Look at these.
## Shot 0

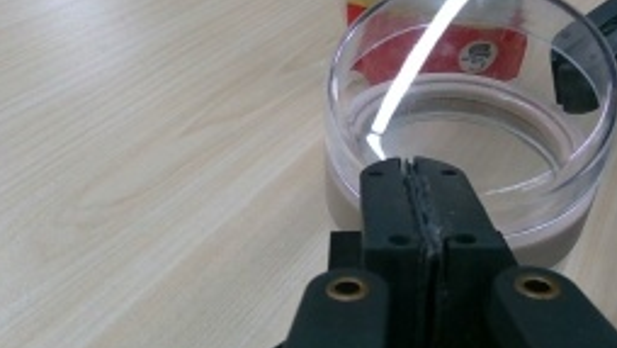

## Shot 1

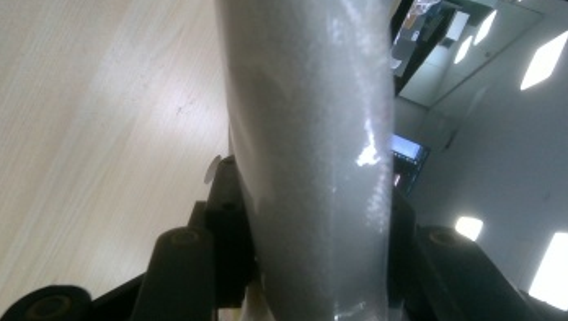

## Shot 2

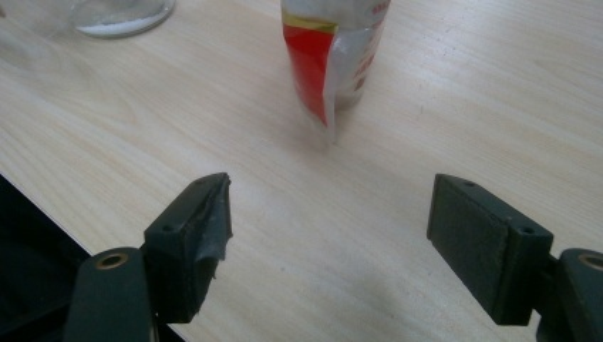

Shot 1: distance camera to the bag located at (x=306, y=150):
0.067 m.
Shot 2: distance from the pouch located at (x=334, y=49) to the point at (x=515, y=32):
0.183 m.
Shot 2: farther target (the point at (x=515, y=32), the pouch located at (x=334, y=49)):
The point at (x=515, y=32).
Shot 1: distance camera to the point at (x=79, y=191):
0.252 m.
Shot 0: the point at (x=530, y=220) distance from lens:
0.113 m.
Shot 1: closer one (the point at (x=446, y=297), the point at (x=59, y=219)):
The point at (x=446, y=297).
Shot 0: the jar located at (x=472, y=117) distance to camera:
0.159 m.
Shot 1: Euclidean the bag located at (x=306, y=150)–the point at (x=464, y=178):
4.181 m.
